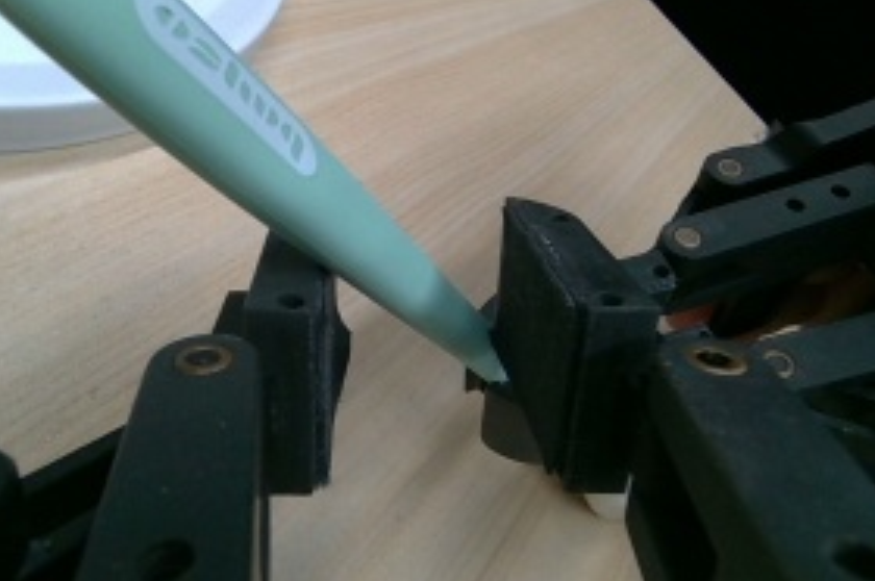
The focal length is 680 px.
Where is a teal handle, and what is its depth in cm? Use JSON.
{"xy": [92, 1], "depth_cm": 5.0}
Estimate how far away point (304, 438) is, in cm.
7.9
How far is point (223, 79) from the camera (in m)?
0.062
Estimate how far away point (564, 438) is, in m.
0.082
